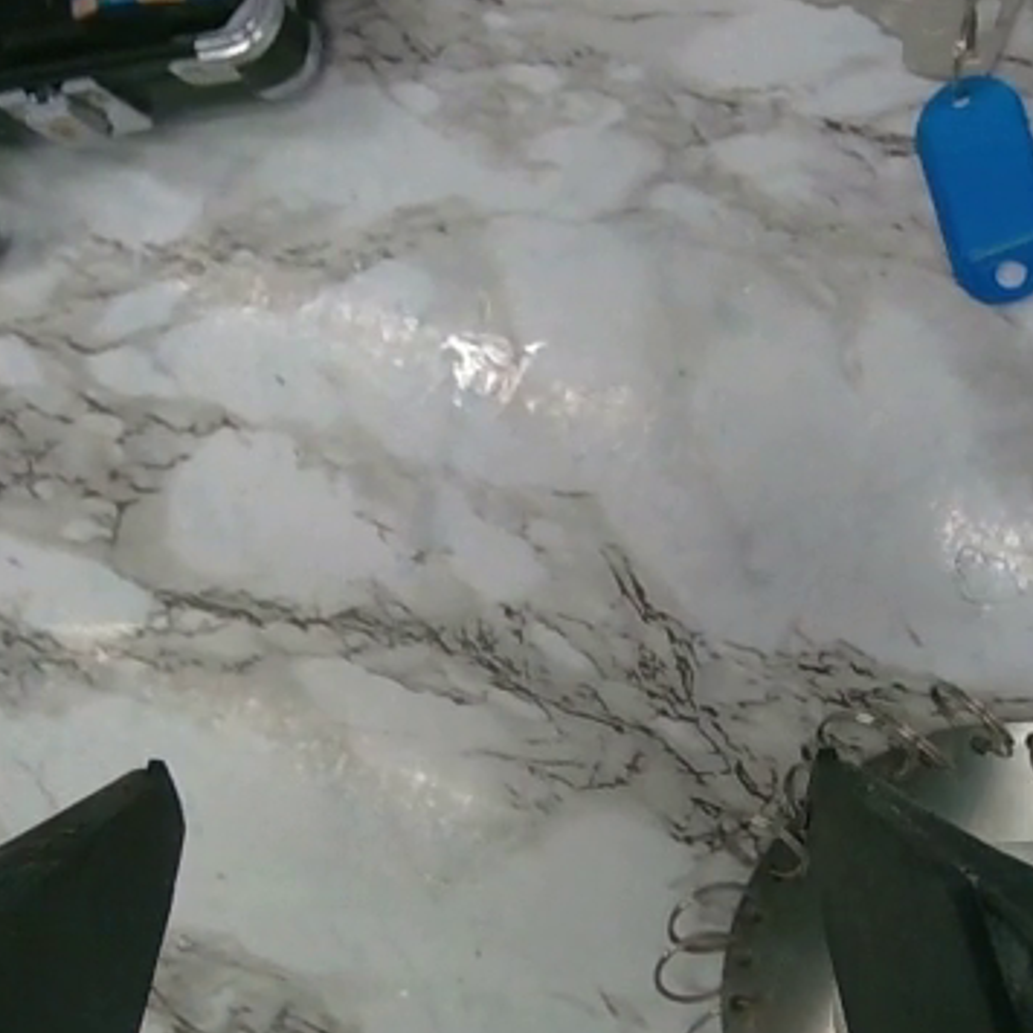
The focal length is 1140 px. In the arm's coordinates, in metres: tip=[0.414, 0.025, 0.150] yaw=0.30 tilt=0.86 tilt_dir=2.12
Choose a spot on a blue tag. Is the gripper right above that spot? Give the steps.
Blue tag: pixel (976, 146)
Spot straight below the gripper: (661, 692)
Error right in the picture: about 0.070 m
Error up in the picture: about 0.120 m
Picture right, in the arm's axes = (cos(yaw), sin(yaw)) = (cos(0.30), sin(0.30)) = (0.955, 0.296)
Picture up, in the arm's axes = (-sin(yaw), cos(yaw)) = (-0.296, 0.955)
Move = error right * picture right + error up * picture up = 0.070 * (0.955, 0.296) + 0.120 * (-0.296, 0.955) = (0.031, 0.135) m
Goal = tip + move = (0.414, 0.025) + (0.031, 0.135) = (0.445, 0.160) m
Length of the move = sqrt(0.031^2 + 0.135^2) = 0.139 m
Lined up (within 0.02 m)? 0.139 >= 0.02, so no
